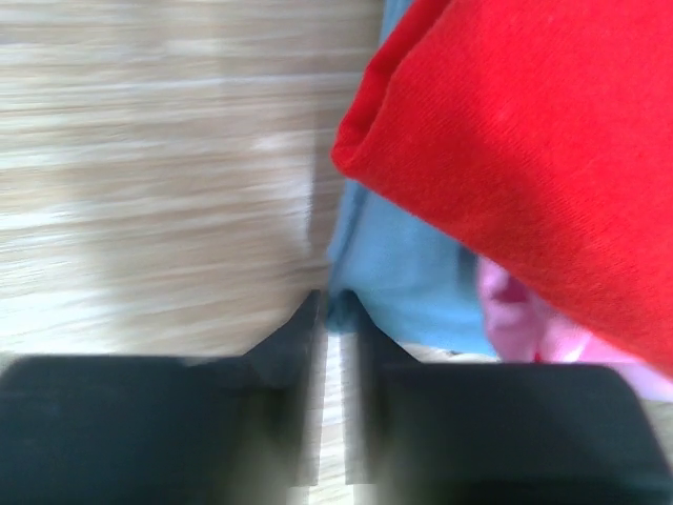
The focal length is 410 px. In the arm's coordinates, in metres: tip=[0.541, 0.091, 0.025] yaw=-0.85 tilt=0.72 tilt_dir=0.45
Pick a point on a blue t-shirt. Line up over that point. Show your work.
Blue t-shirt: at (400, 263)
Spot straight below the gripper: (327, 297)
Gap right in the image ~ 0.023 m
Gap up in the image ~ 0.014 m
Image right, in the arm's axes = (cos(yaw), sin(yaw)) = (cos(-0.85), sin(-0.85)) = (0.660, -0.751)
Image up, in the arm's axes = (-sin(yaw), cos(yaw)) = (0.751, 0.660)
Move = gap right * image right + gap up * image up = 0.023 * (0.660, -0.751) + 0.014 * (0.751, 0.660) = (0.026, -0.008) m
Goal = tip + move = (0.541, 0.091) + (0.026, -0.008) = (0.567, 0.083) m
Distance to move = sqrt(0.026**2 + (-0.008)**2) = 0.027 m
Lined up before moving (within 0.02 m)? 0.027 >= 0.02, so no
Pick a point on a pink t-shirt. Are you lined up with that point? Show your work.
Pink t-shirt: at (526, 321)
Spot straight below the gripper: (327, 297)
Gap right in the image ~ 0.050 m
Gap up in the image ~ 0.003 m
Image right, in the arm's axes = (cos(yaw), sin(yaw)) = (cos(-0.85), sin(-0.85)) = (0.660, -0.751)
Image up, in the arm's axes = (-sin(yaw), cos(yaw)) = (0.751, 0.660)
Move = gap right * image right + gap up * image up = 0.050 * (0.660, -0.751) + 0.003 * (0.751, 0.660) = (0.035, -0.036) m
Goal = tip + move = (0.541, 0.091) + (0.035, -0.036) = (0.576, 0.055) m
Distance to move = sqrt(0.035**2 + (-0.036)**2) = 0.050 m
Lined up (within 0.02 m)? 0.050 >= 0.02, so no
